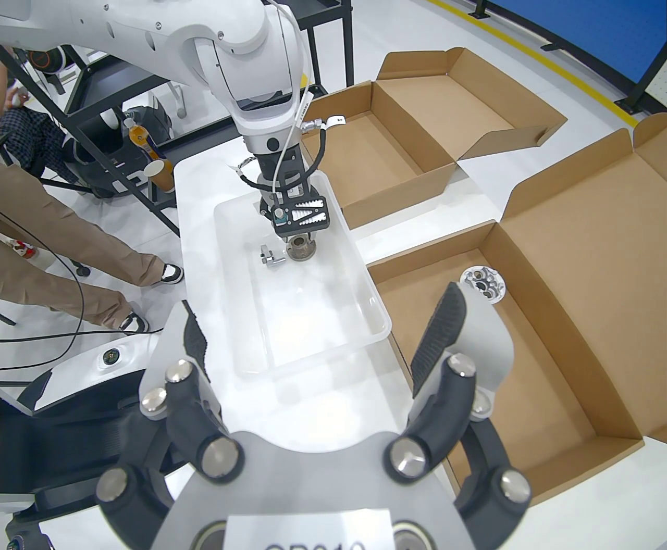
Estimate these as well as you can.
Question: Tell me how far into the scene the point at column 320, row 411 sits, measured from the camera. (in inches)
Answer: Approx. 13.8 in.

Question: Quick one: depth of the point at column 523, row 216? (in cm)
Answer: Approx. 33.9 cm.

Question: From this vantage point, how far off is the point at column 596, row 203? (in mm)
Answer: Approx. 294 mm.

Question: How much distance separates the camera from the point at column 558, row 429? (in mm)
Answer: Approx. 299 mm.

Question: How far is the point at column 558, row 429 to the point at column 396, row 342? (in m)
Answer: Approx. 0.236 m.

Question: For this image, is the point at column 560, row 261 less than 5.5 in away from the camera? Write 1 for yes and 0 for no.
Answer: 0

